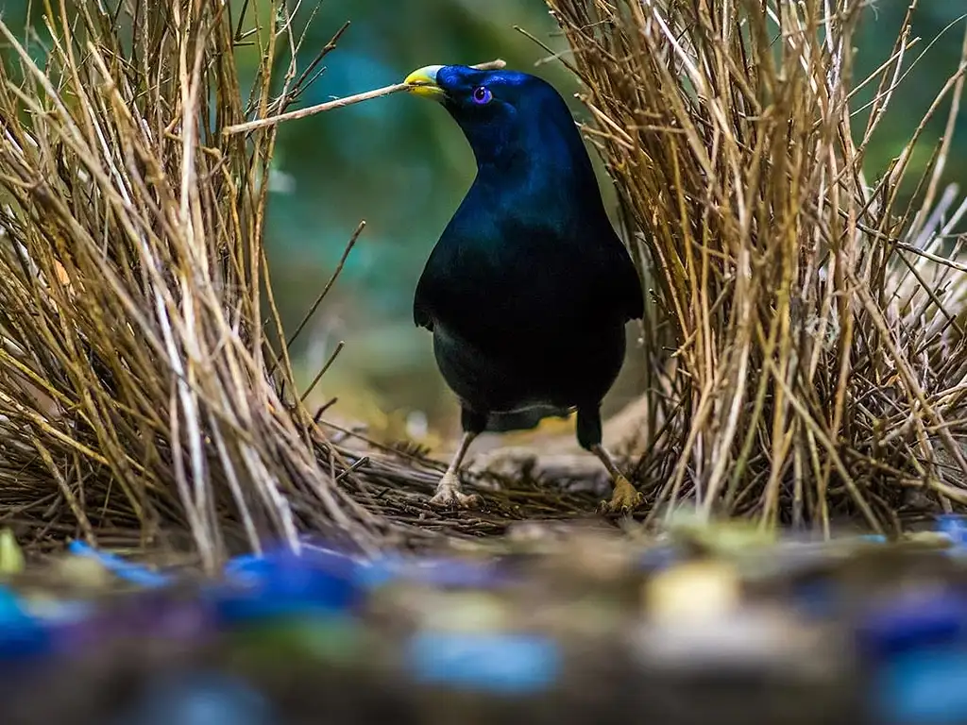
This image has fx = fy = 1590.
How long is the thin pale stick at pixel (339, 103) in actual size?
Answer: 4.5in
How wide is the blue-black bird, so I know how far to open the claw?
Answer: 4.1in
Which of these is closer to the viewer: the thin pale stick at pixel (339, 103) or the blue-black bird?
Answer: the thin pale stick
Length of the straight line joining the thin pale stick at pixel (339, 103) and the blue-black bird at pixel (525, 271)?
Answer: 5.8in
